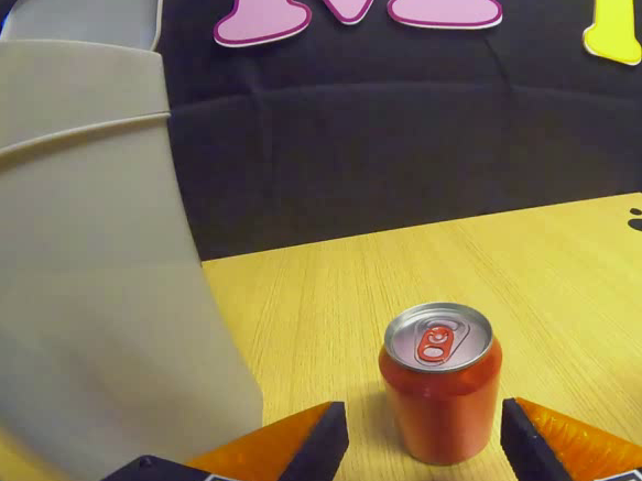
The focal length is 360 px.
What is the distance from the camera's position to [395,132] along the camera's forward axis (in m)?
0.443

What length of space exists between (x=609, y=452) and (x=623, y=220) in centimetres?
54.0

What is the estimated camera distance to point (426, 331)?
0.530ft

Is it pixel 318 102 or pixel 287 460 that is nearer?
pixel 287 460

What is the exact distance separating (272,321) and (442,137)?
13.73 inches

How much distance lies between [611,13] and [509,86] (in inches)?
10.37

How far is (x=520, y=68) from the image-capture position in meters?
0.378

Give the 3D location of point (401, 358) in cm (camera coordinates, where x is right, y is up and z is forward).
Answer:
(3.5, -6.2, 15.1)

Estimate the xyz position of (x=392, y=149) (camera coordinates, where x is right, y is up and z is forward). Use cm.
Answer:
(9.2, 14.2, 45.7)

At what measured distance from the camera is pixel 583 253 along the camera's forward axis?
1.189 ft

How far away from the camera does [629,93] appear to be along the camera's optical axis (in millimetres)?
372

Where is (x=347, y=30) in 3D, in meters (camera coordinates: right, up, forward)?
(0.011, 0.291, 0.362)

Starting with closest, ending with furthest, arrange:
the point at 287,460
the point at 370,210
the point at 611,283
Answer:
the point at 287,460 → the point at 611,283 → the point at 370,210

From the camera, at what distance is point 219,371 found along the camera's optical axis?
0.217 meters

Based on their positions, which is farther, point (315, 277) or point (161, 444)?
point (315, 277)

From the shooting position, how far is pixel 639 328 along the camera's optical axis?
220mm

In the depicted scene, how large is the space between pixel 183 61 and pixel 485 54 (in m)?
0.393

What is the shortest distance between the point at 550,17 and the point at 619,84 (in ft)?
0.620

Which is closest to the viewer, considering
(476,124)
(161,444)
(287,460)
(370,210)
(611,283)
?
(287,460)

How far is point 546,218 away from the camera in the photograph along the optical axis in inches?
18.64

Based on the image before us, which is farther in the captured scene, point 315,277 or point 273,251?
point 273,251

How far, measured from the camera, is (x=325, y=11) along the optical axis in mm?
347

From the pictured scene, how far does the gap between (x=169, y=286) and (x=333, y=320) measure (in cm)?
21.5
